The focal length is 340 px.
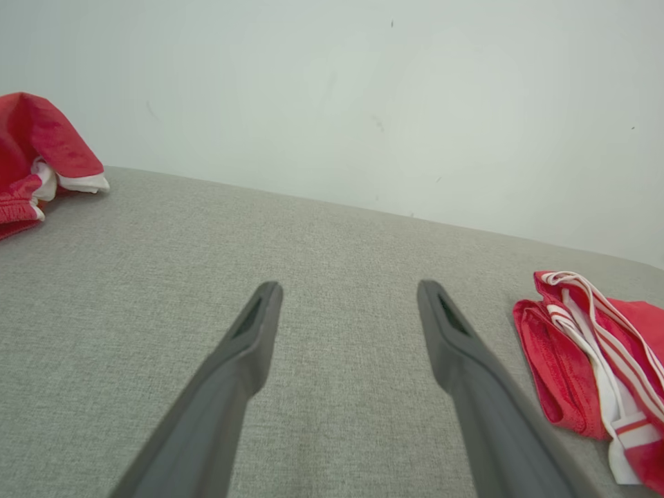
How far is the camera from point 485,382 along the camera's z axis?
0.216ft

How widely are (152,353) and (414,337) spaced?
17.0 cm

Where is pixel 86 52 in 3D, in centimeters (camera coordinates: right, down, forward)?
(-41.7, -33.4, 55.7)

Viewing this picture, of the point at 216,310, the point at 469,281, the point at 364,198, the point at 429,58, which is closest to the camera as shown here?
the point at 216,310

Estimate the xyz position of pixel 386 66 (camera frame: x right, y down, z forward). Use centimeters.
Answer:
(9.9, -33.0, 59.8)

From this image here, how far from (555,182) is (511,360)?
0.662m

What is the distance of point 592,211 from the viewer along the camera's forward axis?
2.595 feet

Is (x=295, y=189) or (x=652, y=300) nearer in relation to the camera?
(x=652, y=300)

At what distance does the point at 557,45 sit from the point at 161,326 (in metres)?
0.775

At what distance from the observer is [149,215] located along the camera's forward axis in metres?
0.321

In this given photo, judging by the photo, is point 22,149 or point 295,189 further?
point 295,189

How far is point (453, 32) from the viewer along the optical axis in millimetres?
575

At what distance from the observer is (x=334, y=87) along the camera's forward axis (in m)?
0.612

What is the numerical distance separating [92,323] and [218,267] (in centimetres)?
9.1

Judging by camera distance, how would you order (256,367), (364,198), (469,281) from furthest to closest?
(364,198)
(469,281)
(256,367)

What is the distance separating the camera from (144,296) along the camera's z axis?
23.1 centimetres

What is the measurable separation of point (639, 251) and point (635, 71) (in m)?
0.482

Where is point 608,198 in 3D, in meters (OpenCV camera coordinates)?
(0.657, -0.121, 0.774)

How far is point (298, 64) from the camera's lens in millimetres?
587

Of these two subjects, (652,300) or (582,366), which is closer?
(582,366)

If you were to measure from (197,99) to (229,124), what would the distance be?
0.068m

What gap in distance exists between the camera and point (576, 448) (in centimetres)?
20.0

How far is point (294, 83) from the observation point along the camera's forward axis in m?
0.604
